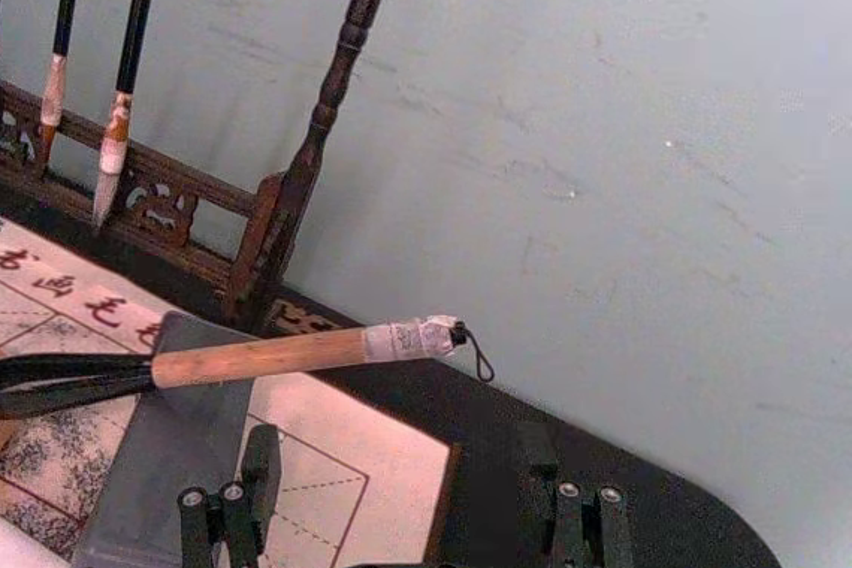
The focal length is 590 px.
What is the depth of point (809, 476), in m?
0.409
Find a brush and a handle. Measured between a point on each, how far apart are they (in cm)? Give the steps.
Brush: at (23, 386), depth ≈ 22.8 cm
Handle: at (414, 338), depth ≈ 20.6 cm
Difference across the image ≈ 15.2 cm
Depth difference = 22.8 - 20.6 = 2.2 cm
Total distance = √(difference across the image² + depth difference²) = √(15.2² + 2.2²) = 15.4 cm
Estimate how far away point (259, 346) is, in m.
0.216
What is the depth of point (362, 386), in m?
0.385
